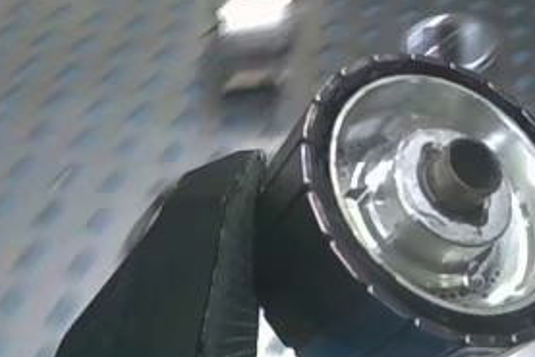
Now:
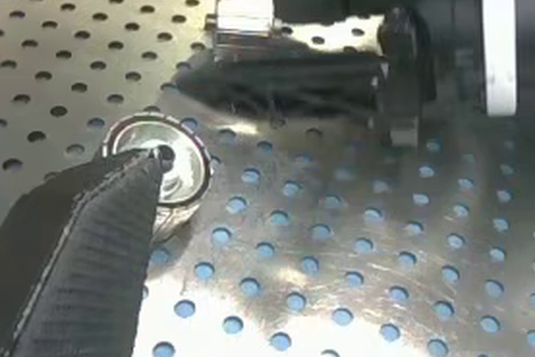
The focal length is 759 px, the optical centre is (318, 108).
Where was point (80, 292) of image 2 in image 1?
on the gripper
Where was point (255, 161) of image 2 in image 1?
hidden
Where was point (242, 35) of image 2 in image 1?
[252, 40]
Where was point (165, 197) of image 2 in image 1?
hidden
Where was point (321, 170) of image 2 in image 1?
hidden
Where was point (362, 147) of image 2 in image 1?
hidden
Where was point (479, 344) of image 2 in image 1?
out of view
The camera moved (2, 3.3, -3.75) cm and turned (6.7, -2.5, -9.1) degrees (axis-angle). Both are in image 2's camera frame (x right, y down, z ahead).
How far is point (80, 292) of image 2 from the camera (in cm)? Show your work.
In image 1: it moves with the camera, so can't triangulate
Estimated depth ≈ 7.6 cm
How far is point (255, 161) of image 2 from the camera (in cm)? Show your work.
In image 1: hidden, so can't triangulate
Estimated depth ≈ 27.5 cm
